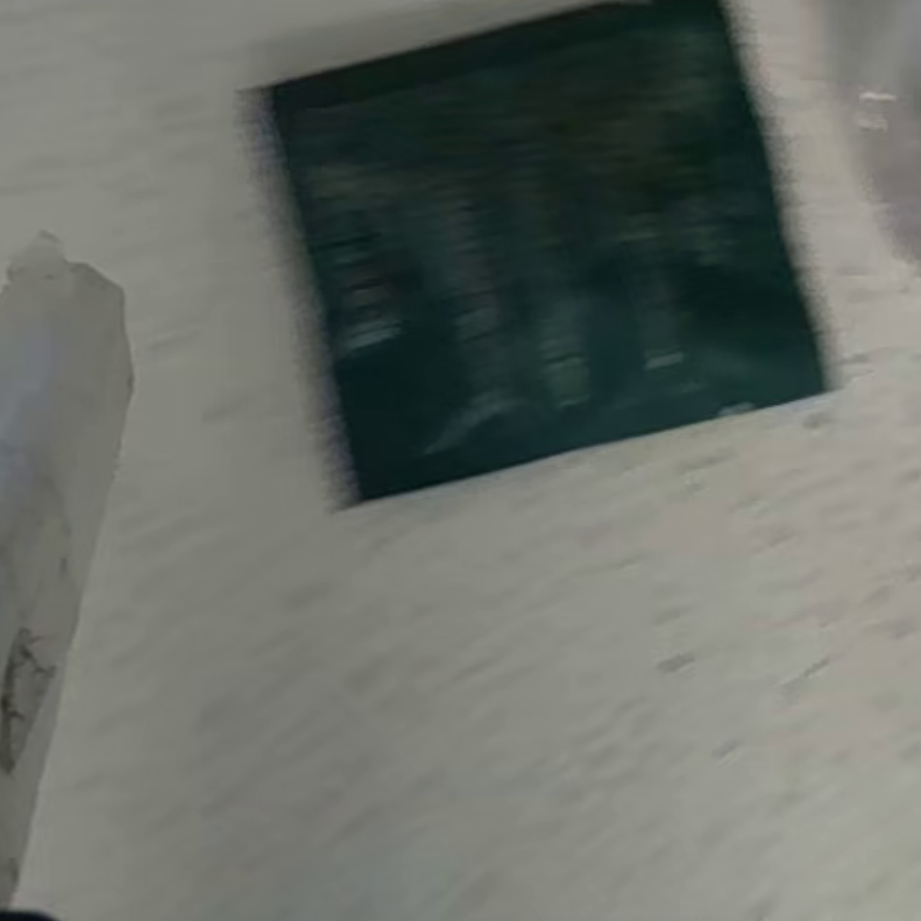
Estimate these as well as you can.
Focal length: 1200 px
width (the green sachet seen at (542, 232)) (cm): 8.2
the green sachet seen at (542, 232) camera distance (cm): 20.5
